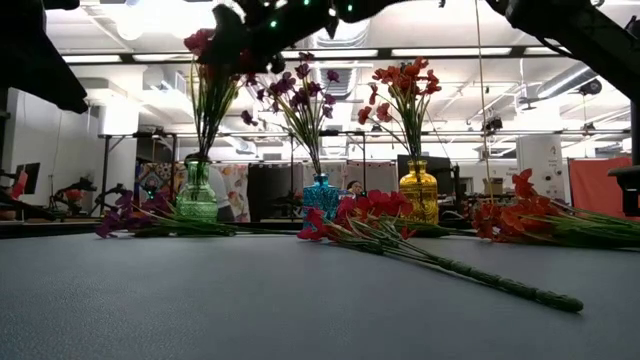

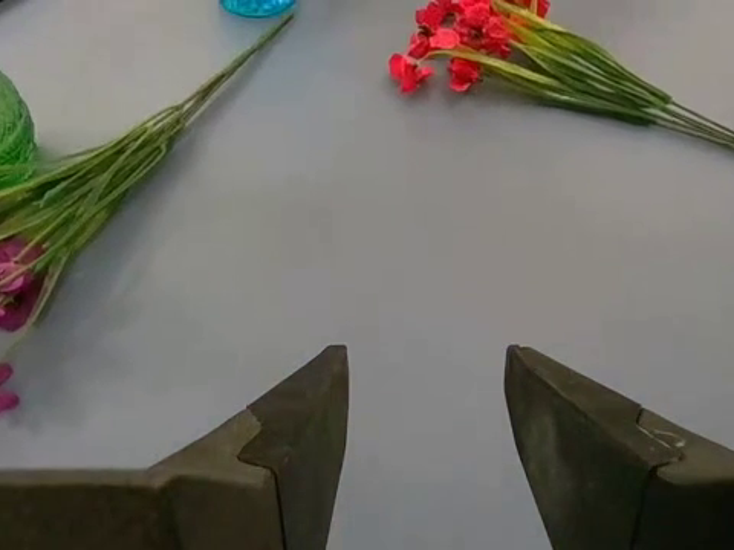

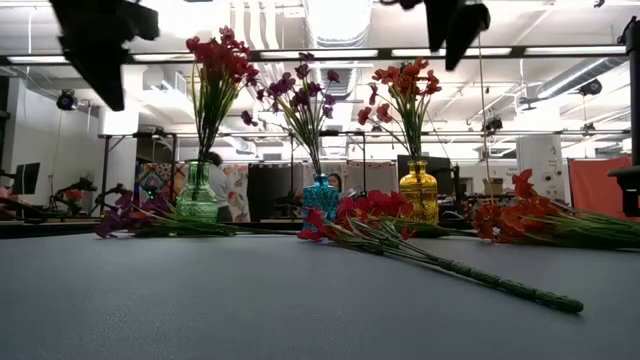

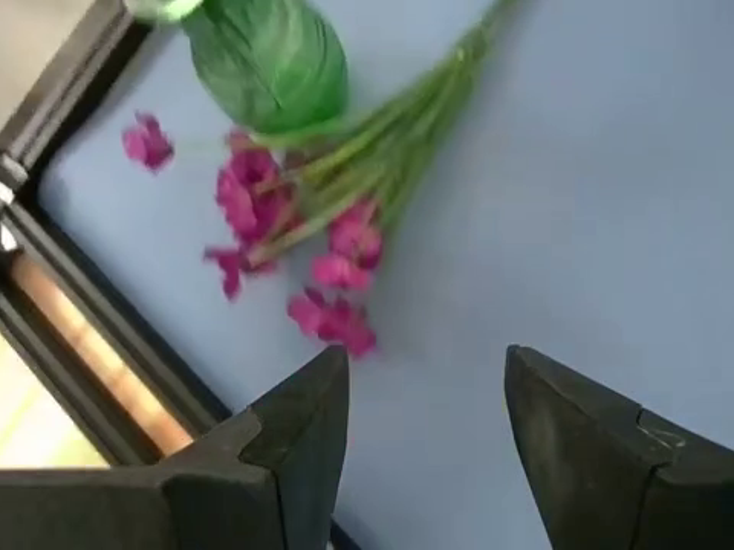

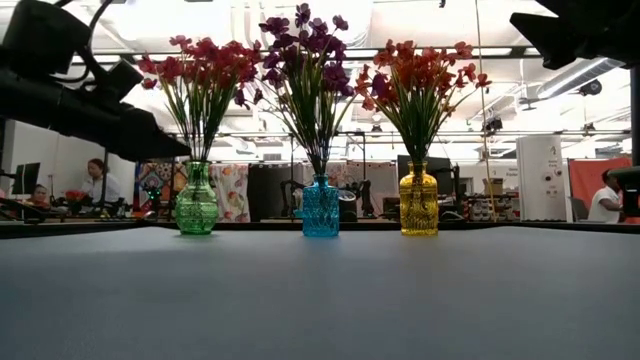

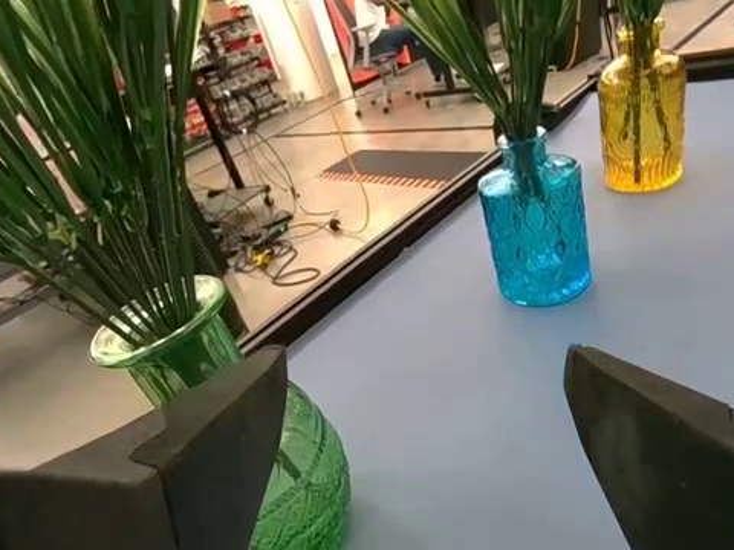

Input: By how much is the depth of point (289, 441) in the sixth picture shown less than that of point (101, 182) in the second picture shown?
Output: 8.2 centimetres
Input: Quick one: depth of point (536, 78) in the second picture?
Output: 32.8 centimetres
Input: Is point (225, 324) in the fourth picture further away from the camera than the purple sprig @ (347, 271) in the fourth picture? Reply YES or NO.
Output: YES
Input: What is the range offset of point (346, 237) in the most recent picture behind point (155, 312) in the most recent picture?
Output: 248.2 centimetres
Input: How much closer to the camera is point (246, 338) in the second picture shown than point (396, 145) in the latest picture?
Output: 347.2 centimetres
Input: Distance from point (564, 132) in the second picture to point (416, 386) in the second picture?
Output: 20.4 centimetres
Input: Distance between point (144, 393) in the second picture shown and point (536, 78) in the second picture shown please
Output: 30.4 centimetres
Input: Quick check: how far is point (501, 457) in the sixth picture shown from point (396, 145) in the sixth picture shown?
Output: 365.3 centimetres
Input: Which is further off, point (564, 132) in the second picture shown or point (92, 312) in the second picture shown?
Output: point (564, 132) in the second picture shown
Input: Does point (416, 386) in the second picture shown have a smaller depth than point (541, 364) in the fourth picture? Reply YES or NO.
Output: NO
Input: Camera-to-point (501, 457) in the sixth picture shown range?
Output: 23.9 centimetres
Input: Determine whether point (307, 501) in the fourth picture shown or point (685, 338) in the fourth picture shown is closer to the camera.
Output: point (307, 501) in the fourth picture shown
